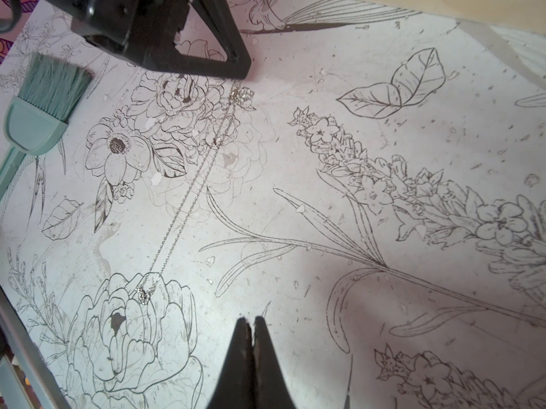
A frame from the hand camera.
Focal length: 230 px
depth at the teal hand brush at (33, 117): 25.2 centimeters
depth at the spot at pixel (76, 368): 17.7 centimeters
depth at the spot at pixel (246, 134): 18.5 centimeters
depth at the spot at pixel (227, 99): 19.6 centimeters
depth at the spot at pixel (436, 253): 14.0 centimeters
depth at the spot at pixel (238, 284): 16.1 centimeters
